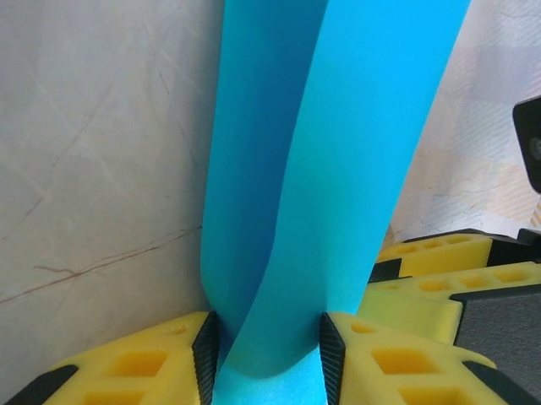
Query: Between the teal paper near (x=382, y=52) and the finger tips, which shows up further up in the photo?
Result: the teal paper near (x=382, y=52)
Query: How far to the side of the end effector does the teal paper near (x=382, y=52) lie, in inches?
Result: 0.9 to the right
